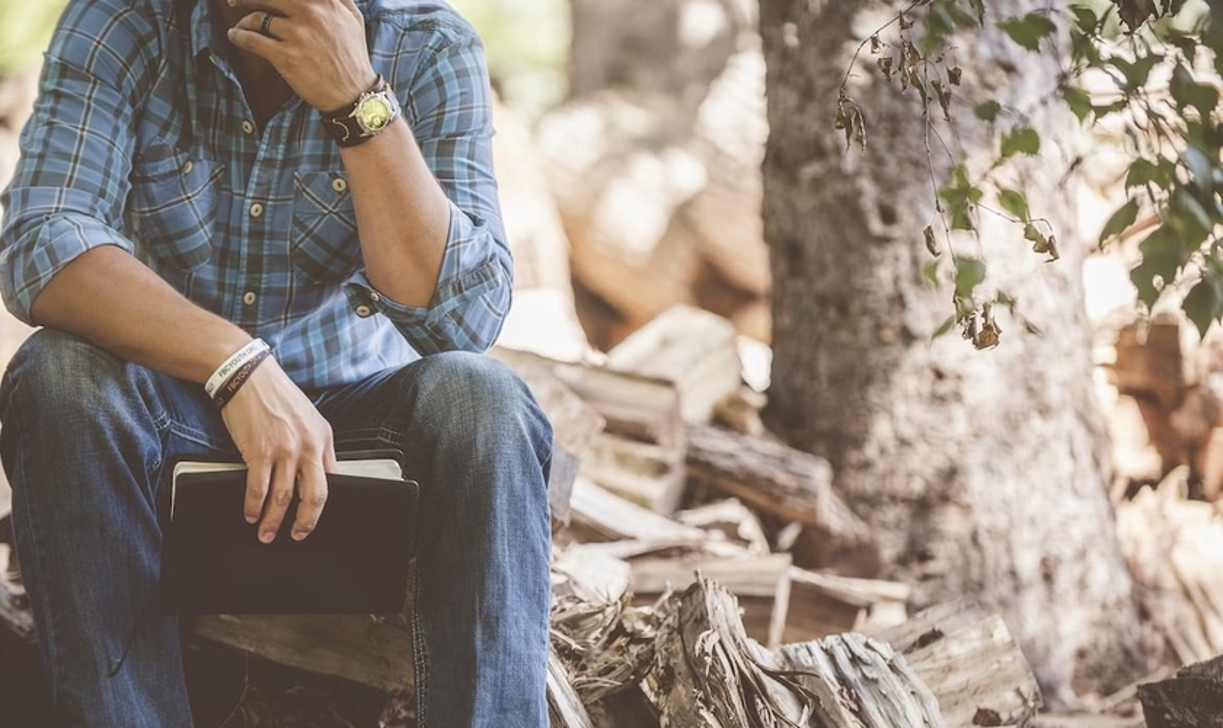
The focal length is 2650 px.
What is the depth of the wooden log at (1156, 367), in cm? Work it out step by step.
Edges: (1162, 313), (1162, 408)
Actual size ~ 16.4 cm
Size in pixels = 408 - 313 = 95 px
Distance = focal length * actual size / size in pixels = 2650 * 16.4 / 95 = 457.5 cm
